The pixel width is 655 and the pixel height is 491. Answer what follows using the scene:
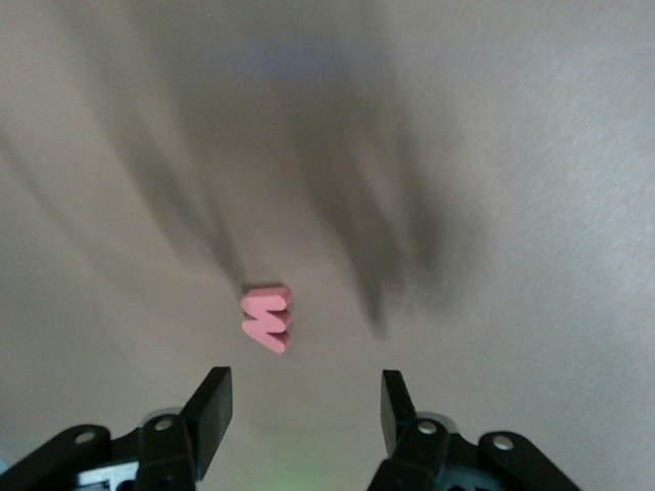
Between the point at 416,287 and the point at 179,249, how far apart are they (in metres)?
0.118

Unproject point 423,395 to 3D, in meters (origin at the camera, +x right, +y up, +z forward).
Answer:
(0.045, -0.071, 0.192)

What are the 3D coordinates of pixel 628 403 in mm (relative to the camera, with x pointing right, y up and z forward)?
(120, -62, 159)

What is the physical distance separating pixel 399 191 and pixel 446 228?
0.90 inches

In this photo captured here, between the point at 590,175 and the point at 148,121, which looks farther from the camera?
the point at 148,121

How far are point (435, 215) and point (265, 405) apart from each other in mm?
156

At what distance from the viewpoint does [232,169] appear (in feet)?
0.554

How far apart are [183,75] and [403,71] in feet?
0.285

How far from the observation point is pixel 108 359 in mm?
266

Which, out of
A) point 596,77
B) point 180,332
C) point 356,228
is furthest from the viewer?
point 180,332

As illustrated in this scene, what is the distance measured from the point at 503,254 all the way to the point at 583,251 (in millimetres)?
26

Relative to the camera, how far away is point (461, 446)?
0.369ft

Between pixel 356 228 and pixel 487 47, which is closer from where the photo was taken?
pixel 487 47

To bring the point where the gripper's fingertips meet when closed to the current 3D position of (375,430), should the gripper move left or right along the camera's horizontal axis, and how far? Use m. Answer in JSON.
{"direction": "right", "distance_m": 0.034}

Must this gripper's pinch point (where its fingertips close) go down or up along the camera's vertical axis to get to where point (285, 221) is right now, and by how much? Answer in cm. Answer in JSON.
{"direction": "up", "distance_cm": 7.5}

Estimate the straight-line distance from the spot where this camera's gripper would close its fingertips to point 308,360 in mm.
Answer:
42

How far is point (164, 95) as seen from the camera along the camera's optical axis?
0.535ft

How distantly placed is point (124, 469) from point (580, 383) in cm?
16.8

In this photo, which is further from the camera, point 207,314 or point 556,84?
point 207,314

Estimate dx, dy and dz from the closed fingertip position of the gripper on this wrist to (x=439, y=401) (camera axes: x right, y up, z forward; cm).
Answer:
(6.3, -1.1, 2.6)

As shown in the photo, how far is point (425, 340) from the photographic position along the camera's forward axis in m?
0.177

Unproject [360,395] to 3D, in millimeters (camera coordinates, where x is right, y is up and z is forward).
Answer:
(16, -75, 205)

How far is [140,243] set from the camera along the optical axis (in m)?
0.207

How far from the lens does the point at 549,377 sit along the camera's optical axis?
16.5 cm

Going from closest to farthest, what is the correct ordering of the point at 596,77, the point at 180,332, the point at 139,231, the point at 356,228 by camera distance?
1. the point at 596,77
2. the point at 356,228
3. the point at 139,231
4. the point at 180,332

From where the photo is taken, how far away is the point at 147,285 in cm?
22.0

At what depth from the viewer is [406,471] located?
3.46 inches
